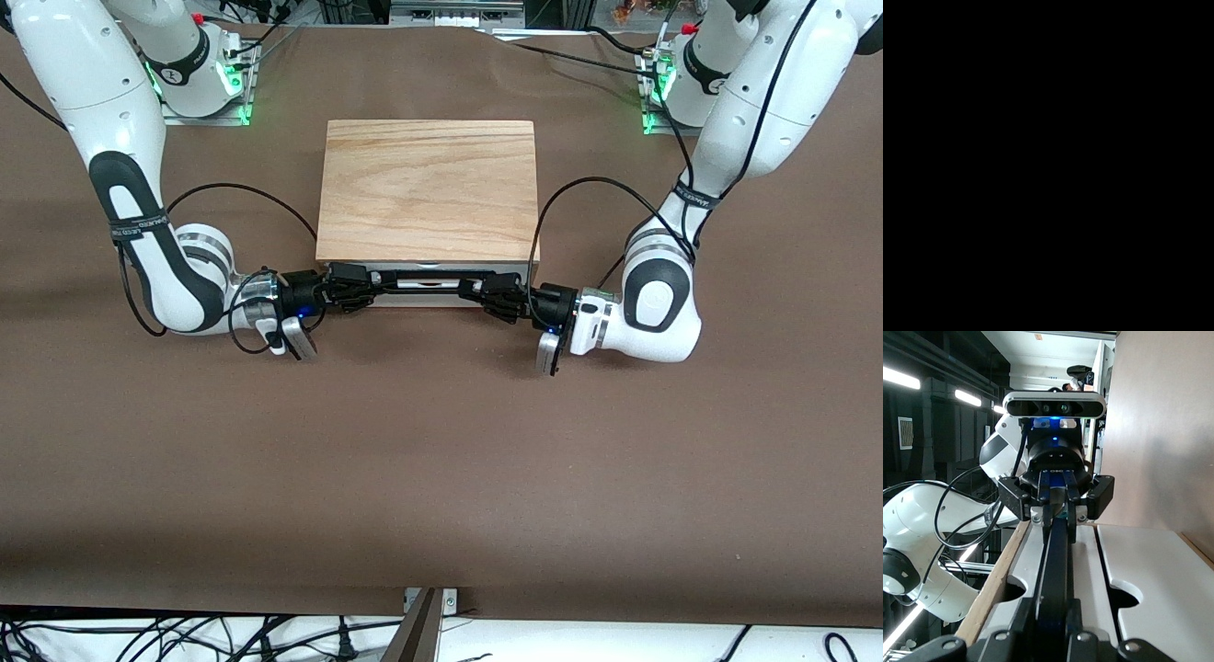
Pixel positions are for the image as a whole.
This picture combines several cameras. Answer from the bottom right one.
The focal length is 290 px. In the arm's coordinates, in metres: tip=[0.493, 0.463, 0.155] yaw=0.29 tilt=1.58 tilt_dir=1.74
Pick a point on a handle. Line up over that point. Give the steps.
Handle: at (1055, 561)
Where the gripper would land: (1162, 624)
Offset right in the image ≈ 0.027 m (measured parallel to the ground, though from here the point appears left of the landing spot)
Offset up in the image ≈ 0.018 m
Image right, in the arm's axes = (cos(yaw), sin(yaw)) = (cos(0.29), sin(0.29)) = (0.958, 0.286)
Image up, in the arm's axes = (-sin(yaw), cos(yaw)) = (-0.286, 0.958)
Move = offset right × image right + offset up × image up = 0.027 × (0.958, 0.286) + 0.018 × (-0.286, 0.958) = (0.021, 0.025) m
Target = tip + move = (0.493, 0.463) + (0.021, 0.025) = (0.514, 0.488) m
Distance to move = √(0.021² + 0.025²) = 0.033 m
Lined up before moving (within 0.02 m)? 0.033 ≥ 0.02, so no
